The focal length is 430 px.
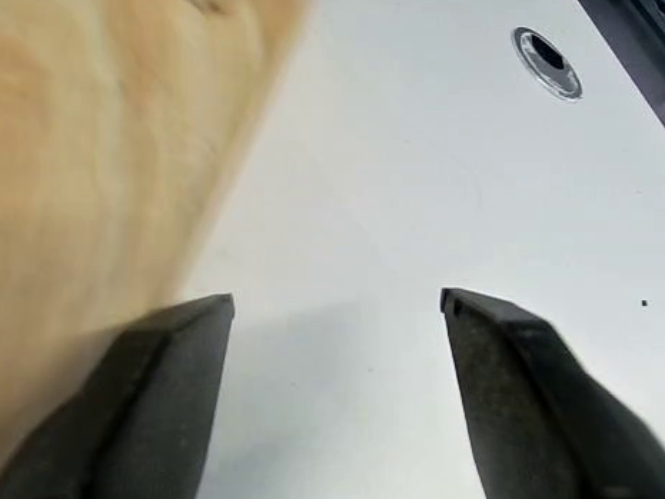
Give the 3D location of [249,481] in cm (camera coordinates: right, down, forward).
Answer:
(-1.9, 5.4, 10.1)

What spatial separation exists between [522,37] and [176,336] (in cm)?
30.5

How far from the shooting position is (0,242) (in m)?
0.088

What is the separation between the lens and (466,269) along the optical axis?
166 mm

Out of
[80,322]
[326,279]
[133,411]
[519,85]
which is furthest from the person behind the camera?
[519,85]

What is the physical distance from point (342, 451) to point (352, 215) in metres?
0.074

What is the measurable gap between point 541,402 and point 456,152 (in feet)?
0.508

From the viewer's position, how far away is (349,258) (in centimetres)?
13.9

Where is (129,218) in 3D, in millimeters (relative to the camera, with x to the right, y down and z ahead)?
(-47, -7, 102)

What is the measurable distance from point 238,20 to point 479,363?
0.134 metres

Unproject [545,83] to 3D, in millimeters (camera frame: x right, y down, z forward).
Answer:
(136, -106, 272)

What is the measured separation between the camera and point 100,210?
9.9 centimetres

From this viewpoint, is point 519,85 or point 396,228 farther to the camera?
point 519,85

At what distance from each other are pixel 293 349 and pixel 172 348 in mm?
52

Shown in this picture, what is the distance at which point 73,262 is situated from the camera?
0.302 ft

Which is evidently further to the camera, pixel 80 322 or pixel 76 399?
pixel 80 322

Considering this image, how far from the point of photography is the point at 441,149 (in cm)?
19.2

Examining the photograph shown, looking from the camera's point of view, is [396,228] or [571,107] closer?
[396,228]

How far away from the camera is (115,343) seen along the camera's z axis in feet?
0.230

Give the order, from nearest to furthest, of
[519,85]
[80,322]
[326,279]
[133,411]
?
1. [133,411]
2. [80,322]
3. [326,279]
4. [519,85]

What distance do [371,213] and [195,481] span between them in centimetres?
10.0

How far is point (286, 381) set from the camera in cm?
11.4

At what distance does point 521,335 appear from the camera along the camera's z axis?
0.227 ft
